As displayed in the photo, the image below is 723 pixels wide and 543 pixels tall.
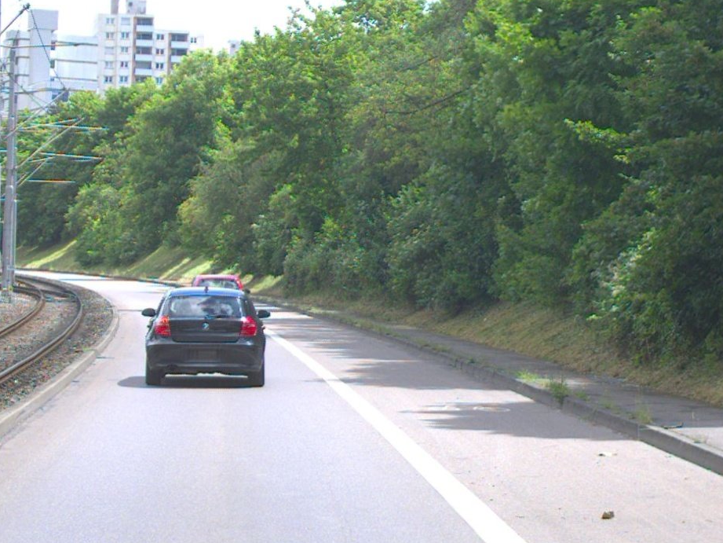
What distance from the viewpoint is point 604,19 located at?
43309 millimetres

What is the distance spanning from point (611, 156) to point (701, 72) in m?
12.3

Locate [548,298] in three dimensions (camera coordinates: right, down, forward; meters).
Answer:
(3.67, 0.52, 52.92)

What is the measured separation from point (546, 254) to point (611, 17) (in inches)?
562

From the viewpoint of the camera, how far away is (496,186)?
60.5 meters

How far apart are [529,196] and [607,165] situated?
14.8 m

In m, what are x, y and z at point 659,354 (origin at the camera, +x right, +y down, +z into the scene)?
(4.36, 1.21, 39.34)

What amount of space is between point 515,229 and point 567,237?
1051 centimetres

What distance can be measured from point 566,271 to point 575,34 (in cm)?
1000

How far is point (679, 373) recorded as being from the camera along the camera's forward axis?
37.6m

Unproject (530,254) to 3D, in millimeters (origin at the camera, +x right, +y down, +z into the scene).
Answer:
(3648, -363, 58371)

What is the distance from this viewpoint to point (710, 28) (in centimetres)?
3383

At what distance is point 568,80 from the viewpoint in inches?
1736

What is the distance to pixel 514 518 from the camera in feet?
60.2

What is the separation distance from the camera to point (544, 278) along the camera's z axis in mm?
52339

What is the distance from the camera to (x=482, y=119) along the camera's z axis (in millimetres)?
69402

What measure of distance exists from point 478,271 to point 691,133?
31930mm

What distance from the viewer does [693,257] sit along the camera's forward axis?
33583 millimetres
